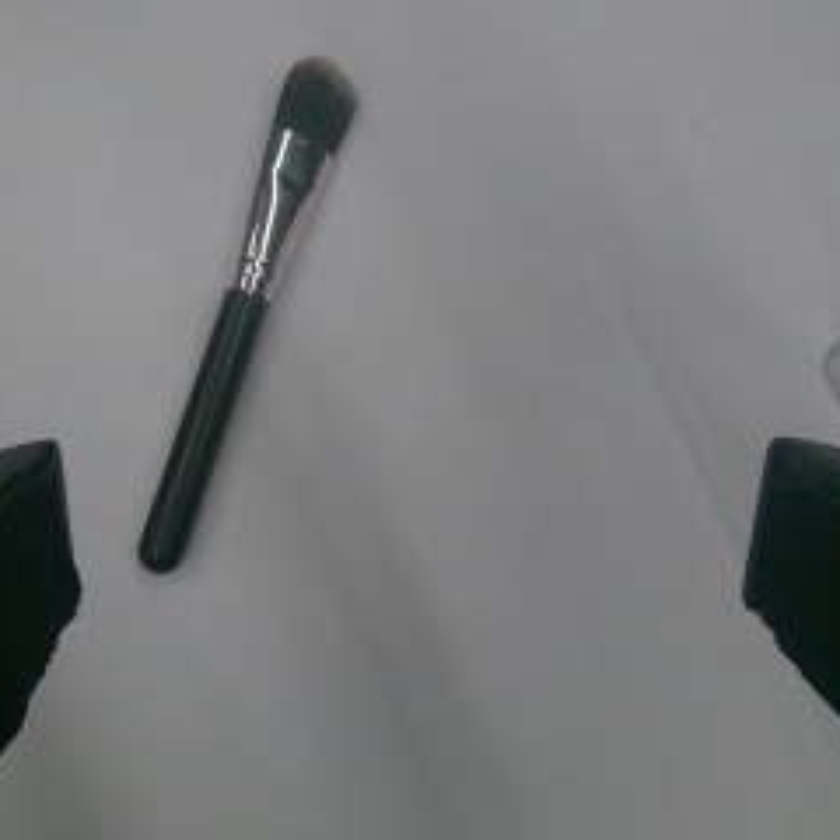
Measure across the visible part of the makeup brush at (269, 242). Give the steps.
Physical size ~ 14.4 cm
Edges: (160, 573), (330, 62)
Apparent size = sqrt((330 - 160)**2 + (573 - 62)**2) = 539 px
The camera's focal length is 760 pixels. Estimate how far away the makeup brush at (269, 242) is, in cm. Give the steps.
Depth = focal length * physical size / apparent size = 760 * 14.4 / 539 = 20.3 cm
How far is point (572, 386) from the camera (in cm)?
20.8
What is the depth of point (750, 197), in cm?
21.6
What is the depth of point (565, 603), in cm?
20.2
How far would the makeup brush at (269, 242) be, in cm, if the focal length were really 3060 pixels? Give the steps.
Depth = focal length * physical size / apparent size = 3060 * 14.4 / 539 = 81.8 cm
